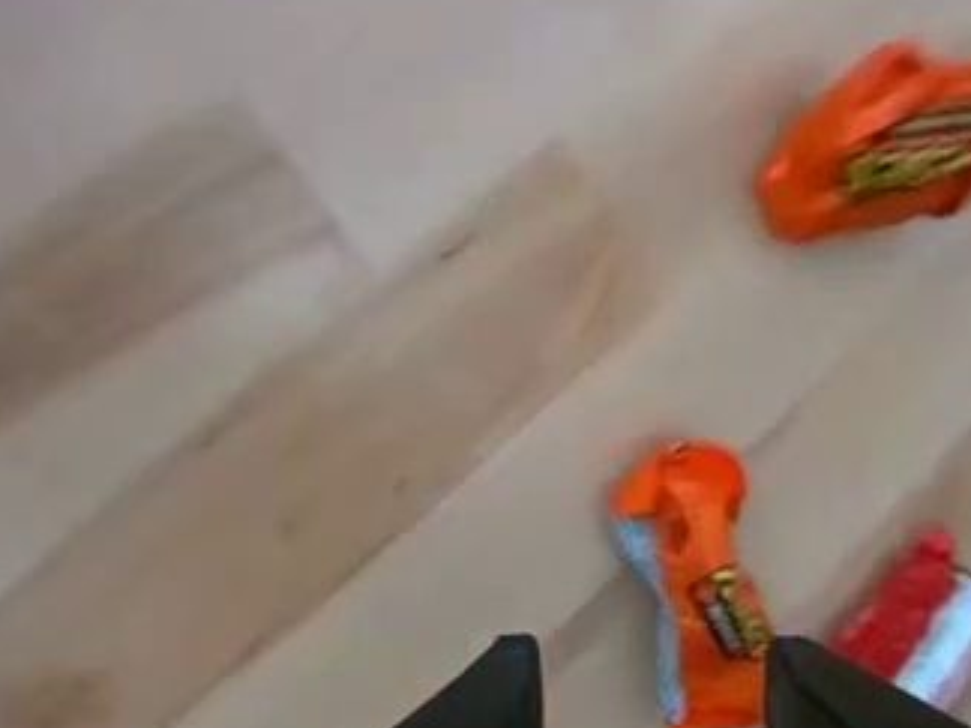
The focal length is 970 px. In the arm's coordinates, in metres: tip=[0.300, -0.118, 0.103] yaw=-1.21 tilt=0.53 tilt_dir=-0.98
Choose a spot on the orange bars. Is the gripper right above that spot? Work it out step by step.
Orange bars: pixel (696, 582)
Where the gripper would land: (366, 496)
Offset right in the image ≈ 0.067 m
Offset up in the image ≈ -0.022 m
Image right, in the arm's axes = (cos(yaw), sin(yaw)) = (cos(-1.21), sin(-1.21)) = (0.353, -0.936)
Image up, in the arm's axes = (-sin(yaw), cos(yaw)) = (0.936, 0.353)
Move = offset right * image right + offset up * image up = 0.067 * (0.353, -0.936) + (-0.022) * (0.936, 0.353) = (0.003, -0.070) m
Target = tip + move = (0.300, -0.118) + (0.003, -0.070) = (0.303, -0.188) m
Length of the move = sqrt(0.003^2 + (-0.070)^2) = 0.070 m
Lined up (within 0.02 m)? 0.070 >= 0.02, so no
